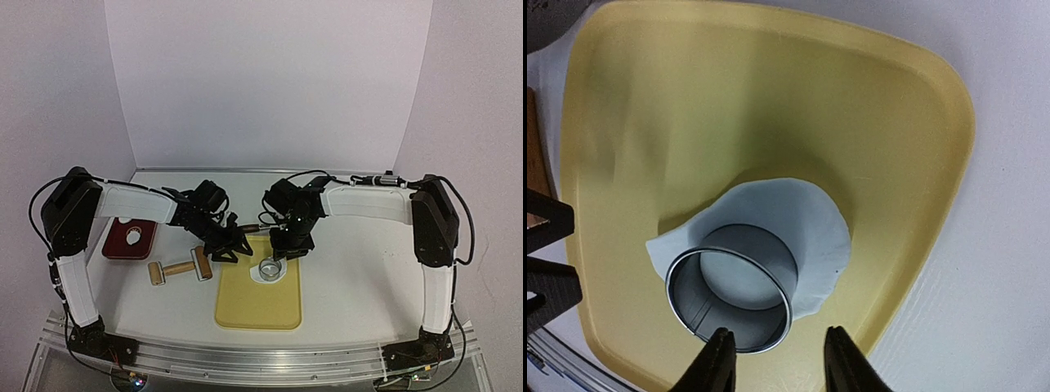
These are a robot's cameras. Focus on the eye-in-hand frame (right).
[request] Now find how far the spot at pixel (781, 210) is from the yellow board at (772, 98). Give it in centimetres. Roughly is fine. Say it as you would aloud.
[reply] five centimetres
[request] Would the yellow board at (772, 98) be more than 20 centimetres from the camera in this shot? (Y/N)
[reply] N
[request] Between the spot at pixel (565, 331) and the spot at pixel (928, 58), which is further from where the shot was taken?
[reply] the spot at pixel (565, 331)
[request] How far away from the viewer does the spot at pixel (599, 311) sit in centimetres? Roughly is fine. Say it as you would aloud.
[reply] twenty centimetres
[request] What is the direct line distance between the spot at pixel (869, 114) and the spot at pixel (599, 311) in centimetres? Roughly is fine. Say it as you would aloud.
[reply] twenty-six centimetres
